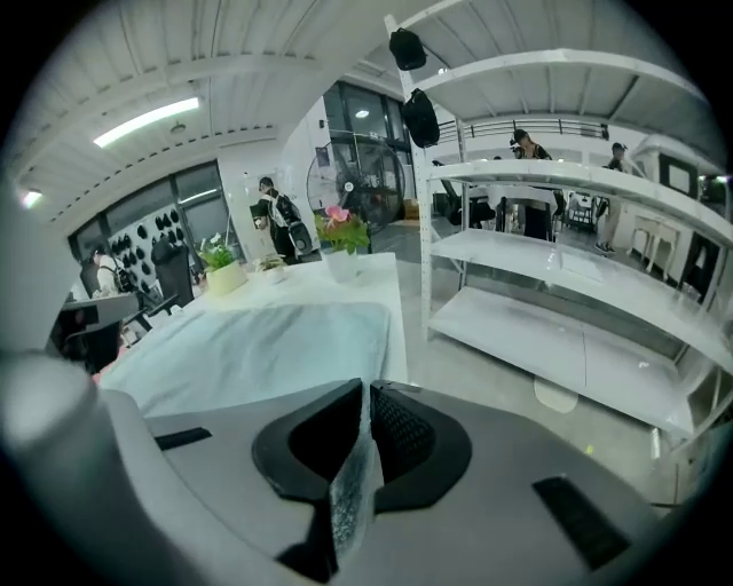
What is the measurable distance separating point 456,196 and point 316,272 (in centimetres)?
222.5

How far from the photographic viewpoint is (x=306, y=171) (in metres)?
2.934

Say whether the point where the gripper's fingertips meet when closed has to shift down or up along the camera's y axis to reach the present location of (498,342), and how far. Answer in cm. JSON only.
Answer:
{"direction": "down", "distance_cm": 20.4}

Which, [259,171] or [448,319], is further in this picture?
[259,171]

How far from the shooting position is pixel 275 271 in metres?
0.420

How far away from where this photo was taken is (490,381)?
0.748 metres

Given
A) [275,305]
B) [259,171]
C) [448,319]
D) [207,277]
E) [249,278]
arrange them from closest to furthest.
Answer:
[275,305] < [207,277] < [249,278] < [448,319] < [259,171]

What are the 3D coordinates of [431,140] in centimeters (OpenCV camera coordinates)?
(26.7, -65.9, 55.5)

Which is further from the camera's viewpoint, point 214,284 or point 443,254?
point 443,254

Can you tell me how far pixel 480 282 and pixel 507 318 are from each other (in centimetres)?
42.5

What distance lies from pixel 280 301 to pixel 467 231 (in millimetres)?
1178

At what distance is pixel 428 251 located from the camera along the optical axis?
0.841 m

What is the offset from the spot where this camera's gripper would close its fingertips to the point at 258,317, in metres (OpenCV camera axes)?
(-0.186, -0.016, 0.168)

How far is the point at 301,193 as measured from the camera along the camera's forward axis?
2924 millimetres

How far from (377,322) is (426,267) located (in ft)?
2.434

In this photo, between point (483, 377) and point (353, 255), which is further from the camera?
point (483, 377)

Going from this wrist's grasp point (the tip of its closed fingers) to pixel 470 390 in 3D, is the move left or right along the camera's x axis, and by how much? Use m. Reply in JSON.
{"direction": "right", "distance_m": 0.529}

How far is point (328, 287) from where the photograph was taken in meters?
0.358

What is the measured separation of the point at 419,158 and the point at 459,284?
1.040m

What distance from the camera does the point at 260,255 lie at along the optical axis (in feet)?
8.746

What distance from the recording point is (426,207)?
0.743 meters

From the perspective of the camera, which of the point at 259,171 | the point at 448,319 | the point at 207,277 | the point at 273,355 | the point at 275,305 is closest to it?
the point at 273,355

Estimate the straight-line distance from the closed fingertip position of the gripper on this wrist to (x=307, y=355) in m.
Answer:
0.095

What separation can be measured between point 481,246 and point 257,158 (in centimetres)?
382.3

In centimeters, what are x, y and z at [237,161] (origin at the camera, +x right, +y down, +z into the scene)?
(-232.4, -240.9, 217.5)

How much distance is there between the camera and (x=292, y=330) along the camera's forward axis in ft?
0.784

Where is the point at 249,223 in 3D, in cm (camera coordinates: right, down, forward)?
(-195.3, -120.0, 239.5)
